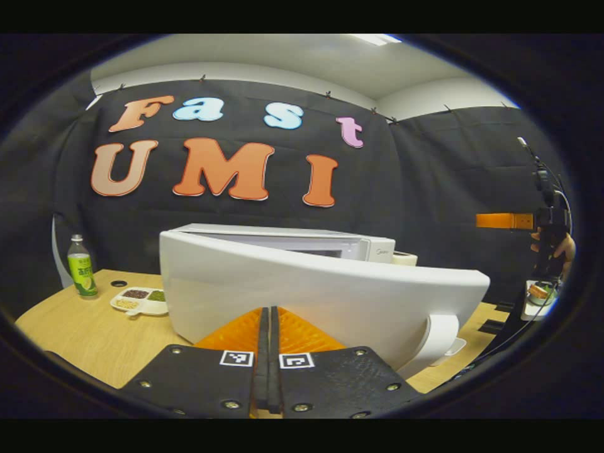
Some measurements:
### How far away does point x=184, y=209 sit from the point where this was shot?
A. 68.3 cm B. 116.4 cm
A.

### So how far is point x=238, y=93 from point x=205, y=319?
A. 98.0 cm B. 25.6 cm C. 62.6 cm D. 40.0 cm
A.

### Would point x=241, y=107 be more than 170 cm from the camera in this shot?
A. Yes B. No
B.

